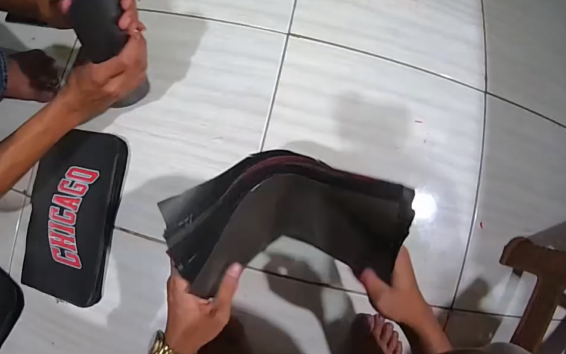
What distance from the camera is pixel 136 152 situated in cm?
57.0

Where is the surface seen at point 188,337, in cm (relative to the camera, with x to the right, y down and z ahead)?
(-9.7, 17.9, 37.1)

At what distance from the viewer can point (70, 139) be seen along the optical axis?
0.552m

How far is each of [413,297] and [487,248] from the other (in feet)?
0.944

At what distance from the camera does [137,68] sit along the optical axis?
1.457 ft

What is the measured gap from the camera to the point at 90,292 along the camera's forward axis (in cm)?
52.8

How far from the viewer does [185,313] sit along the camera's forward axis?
0.370 m

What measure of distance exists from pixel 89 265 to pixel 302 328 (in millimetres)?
362

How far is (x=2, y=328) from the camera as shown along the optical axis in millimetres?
513

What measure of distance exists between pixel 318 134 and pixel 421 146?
0.186m

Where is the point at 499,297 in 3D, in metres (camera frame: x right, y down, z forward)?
(0.418, 0.224, 0.580)

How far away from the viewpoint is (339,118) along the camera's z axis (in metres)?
0.595

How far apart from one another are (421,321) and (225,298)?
9.23 inches

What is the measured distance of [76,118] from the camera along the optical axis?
45.9cm

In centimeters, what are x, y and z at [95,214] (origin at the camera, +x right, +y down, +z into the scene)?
(-29.7, 6.4, 53.3)

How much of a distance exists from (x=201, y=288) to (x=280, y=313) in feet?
0.733

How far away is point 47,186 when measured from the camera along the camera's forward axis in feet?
1.751
